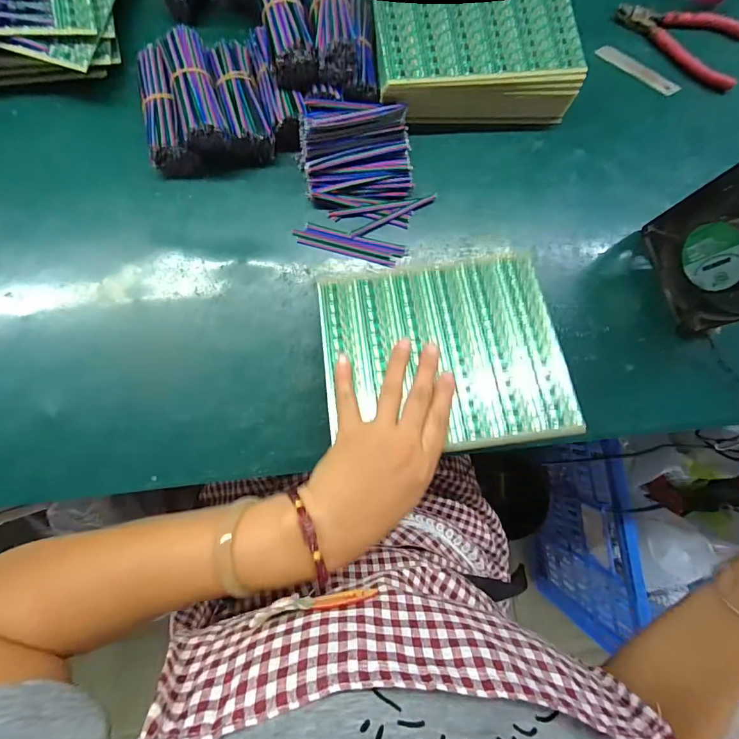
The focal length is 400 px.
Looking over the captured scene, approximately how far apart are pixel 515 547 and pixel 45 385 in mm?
1093

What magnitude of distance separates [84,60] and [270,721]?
20.15 inches

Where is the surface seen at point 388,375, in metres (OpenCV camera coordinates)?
(0.016, 0.004, 0.322)

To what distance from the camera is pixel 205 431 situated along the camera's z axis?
13.81 inches

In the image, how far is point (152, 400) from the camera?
0.353 m

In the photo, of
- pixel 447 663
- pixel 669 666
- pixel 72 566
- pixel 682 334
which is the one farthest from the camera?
pixel 682 334

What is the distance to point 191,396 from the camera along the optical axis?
354mm

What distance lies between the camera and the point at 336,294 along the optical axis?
359 millimetres

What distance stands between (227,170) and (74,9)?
17.6cm

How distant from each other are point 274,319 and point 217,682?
265 millimetres

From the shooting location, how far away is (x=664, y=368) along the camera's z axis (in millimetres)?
402

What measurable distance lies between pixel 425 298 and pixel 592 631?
83.7 cm

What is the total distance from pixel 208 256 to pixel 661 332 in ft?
1.470

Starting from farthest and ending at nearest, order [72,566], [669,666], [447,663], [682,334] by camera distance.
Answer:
[682,334]
[669,666]
[72,566]
[447,663]

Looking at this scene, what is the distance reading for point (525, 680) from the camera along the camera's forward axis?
8.04 inches

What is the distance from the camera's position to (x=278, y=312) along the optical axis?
0.375m

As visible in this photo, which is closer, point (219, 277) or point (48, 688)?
point (48, 688)

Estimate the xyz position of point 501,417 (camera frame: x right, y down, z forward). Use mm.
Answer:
(104, 37, 315)

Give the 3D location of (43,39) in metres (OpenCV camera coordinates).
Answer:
(-0.285, -0.290, 0.351)

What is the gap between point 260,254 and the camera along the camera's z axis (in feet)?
1.250

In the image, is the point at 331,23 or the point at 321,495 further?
the point at 331,23

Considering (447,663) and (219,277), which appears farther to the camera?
(219,277)

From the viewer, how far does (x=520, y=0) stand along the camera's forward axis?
1.247 ft
